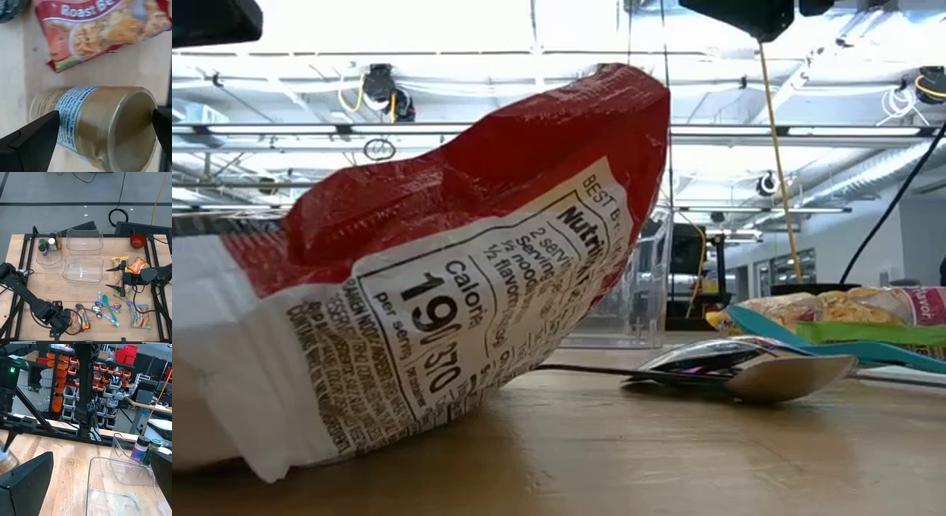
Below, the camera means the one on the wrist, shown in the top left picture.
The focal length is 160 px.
Prompt: How far across, left or right, is the jar @ (99, 124) from the jaws, in centimetres?
Response: Left: 0.5 cm

Prompt: By how much should the gripper move forward to bring its tips level with the red noodle packet @ (103, 26)?
A: 5.9 cm B: 3.1 cm
Response: A

Prompt: Does the hand's line of travel pass the red noodle packet @ (103, 26) at a distance of 4 cm or less?
A: No B: Yes
Response: A

